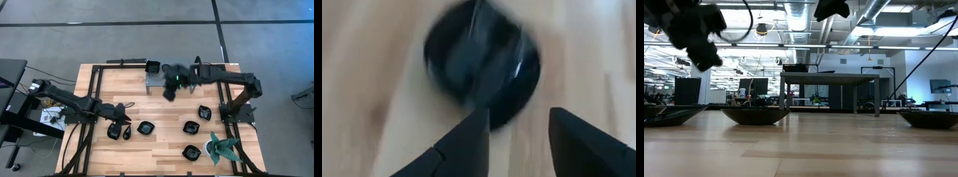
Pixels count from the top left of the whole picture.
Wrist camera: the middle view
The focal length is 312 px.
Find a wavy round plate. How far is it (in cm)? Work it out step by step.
Position in the image: (482, 61)
Edge pixels: (438, 21), (529, 100)
Span in pixels = sqrt((529 - 438)**2 + (100 - 21)**2) = 121 px
Real span ~ 8.3 cm
Distance from the camera = focal length * real span / span in pixels = 312 * 8.3 / 121 = 21.4 cm
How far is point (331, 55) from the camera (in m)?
0.20
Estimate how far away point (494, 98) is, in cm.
20.1
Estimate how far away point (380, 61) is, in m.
0.21
